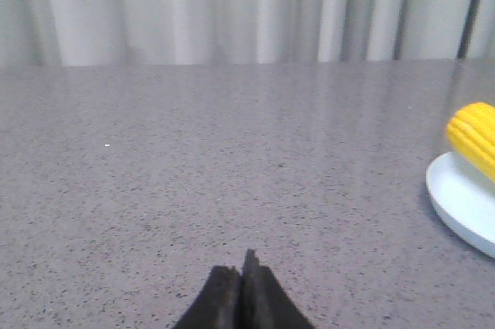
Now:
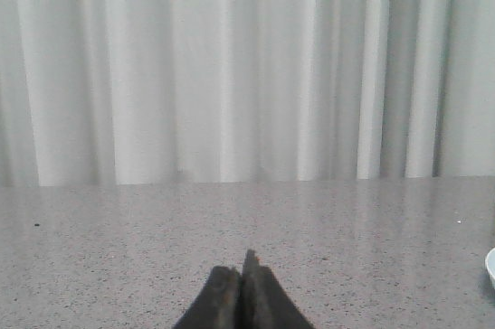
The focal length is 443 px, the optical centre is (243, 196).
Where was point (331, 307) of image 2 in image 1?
[284, 220]
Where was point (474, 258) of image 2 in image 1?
[418, 164]
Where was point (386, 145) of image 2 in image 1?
[350, 24]
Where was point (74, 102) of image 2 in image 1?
out of view
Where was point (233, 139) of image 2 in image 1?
[189, 16]
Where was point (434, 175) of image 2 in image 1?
[394, 58]
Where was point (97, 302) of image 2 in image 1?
[61, 218]
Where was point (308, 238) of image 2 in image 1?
[265, 140]
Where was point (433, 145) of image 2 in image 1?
[397, 26]
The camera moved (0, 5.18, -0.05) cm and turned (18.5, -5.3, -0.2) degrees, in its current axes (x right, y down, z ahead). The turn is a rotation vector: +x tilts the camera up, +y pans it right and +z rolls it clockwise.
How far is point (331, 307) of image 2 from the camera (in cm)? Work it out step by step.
Match in image 1: (284, 220)
Lens distortion: small
Without the rotation = (284, 220) rotated by (-18.5, 5.3, 0.2) degrees = (330, 373)
Disparity in y = 373 - 307 = 66 px
Pixels from centre = 373 - 196 = 177 px
Depth = (focal length × move down - pixels from centre × move ahead) / disparity = (443 × 5.18 - 177 × (-0.05)) / 66 = (2294.74 - (-8.85)) / 66 = 2303.59 / 66 = 34.9 cm
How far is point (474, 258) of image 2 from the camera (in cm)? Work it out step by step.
Match in image 1: (418, 164)
Lens distortion: small
Without the rotation = (418, 164) rotated by (-18.5, 5.3, 0.2) degrees = (474, 312)
Disparity in y = 312 - 258 = 54 px
Pixels from centre = 312 - 196 = 116 px
Depth = (focal length × move down - pixels from centre × move ahead) / disparity = (443 × 5.18 - 116 × (-0.05)) / 54 = (2294.74 - (-5.8)) / 54 = 2300.54 / 54 = 42.6 cm
